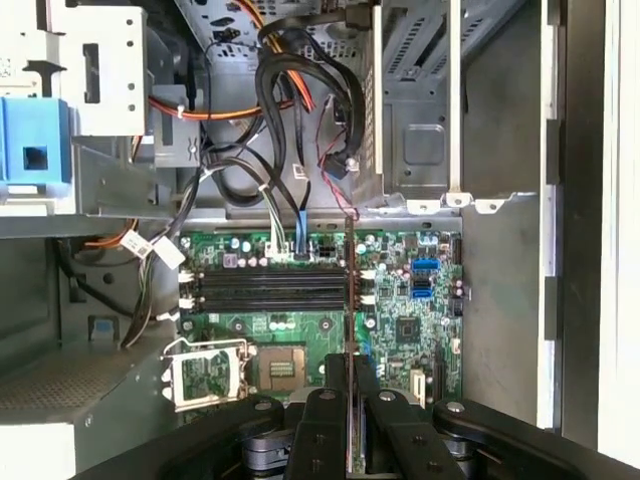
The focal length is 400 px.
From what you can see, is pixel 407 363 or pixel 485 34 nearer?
pixel 485 34

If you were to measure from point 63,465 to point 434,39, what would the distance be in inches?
13.21

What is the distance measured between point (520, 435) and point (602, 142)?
15.6 centimetres

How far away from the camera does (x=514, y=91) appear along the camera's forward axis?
0.245m

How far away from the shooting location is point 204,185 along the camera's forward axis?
35.0cm

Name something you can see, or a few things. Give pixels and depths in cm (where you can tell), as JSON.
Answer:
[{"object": "ram", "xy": [350, 291]}, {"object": "processor socket", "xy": [209, 376], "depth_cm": 34.2}]

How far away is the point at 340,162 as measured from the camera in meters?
0.292

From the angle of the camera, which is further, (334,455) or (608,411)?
(608,411)

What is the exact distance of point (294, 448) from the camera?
84 mm

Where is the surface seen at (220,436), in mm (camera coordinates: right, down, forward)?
(-24, 48, 95)

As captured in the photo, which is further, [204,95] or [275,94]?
[275,94]

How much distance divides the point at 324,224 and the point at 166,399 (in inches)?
7.72

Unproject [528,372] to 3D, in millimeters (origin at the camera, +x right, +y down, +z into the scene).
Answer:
(134, 85, 252)

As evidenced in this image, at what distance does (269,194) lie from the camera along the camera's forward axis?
283mm

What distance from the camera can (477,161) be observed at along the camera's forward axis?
0.316 metres

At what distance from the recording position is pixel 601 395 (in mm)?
190

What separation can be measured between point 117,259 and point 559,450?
348mm

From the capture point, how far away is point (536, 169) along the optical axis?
0.683 feet
